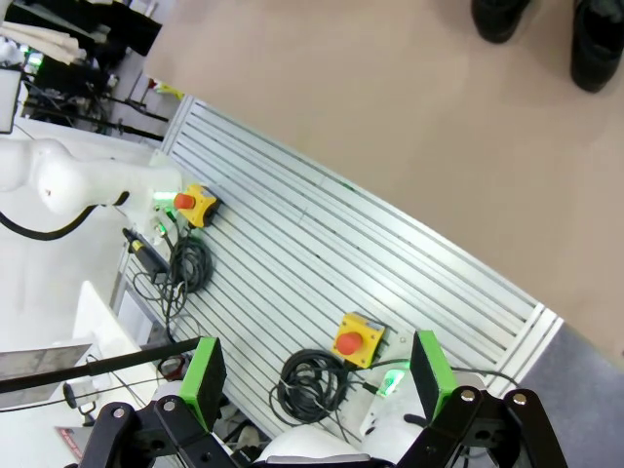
1. Estimate the distance from the camera to the point at (509, 60).
Measured from the camera, the point at (509, 60) is 16.2 inches away.
2. Camera distance of the point at (88, 90)?
The camera is separated from the point at (88, 90) by 95.3 inches.
3. How far away from the viewer does the point at (319, 28) sit?
Relative to the camera, the point at (319, 28) sits at a depth of 22.0 inches.
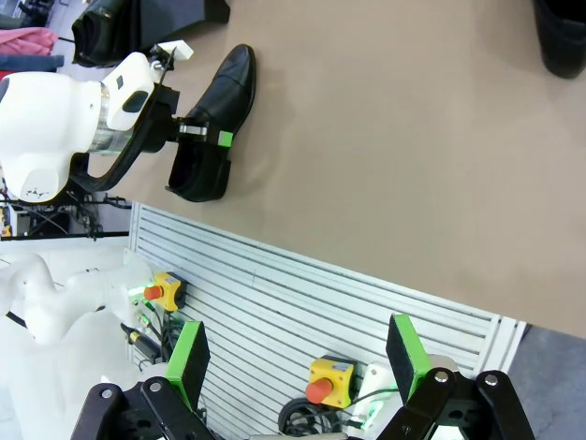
4. Estimate the distance from the camera to the point at (365, 115).
Measured from the camera, the point at (365, 115) is 17.1 inches away.
5. Camera distance of the point at (170, 209)?
The camera is separated from the point at (170, 209) by 25.9 inches.
6. How far away from the viewer does the point at (320, 316) sit?
Relative to the camera, the point at (320, 316) sits at a depth of 24.9 inches.
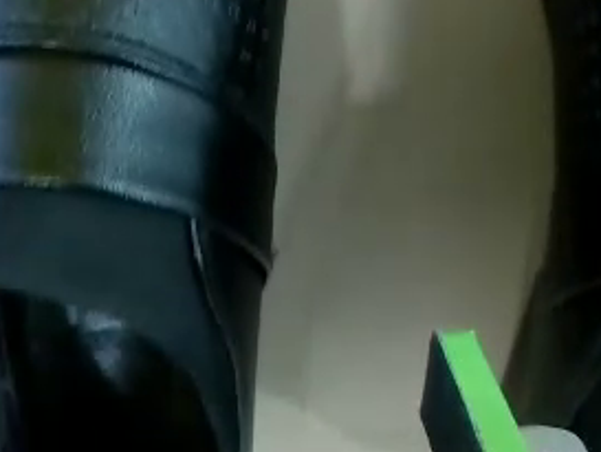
7. Estimate the distance from the camera to the point at (461, 58).
Measured from the camera, the point at (461, 58) is 7.9 inches away.
8. Camera distance of the point at (300, 20)?
The camera is separated from the point at (300, 20) by 7.7 inches.
9. How far away from the viewer does the point at (267, 199) sit?
Relative to the camera, the point at (267, 199) sits at a depth of 6.1 inches.
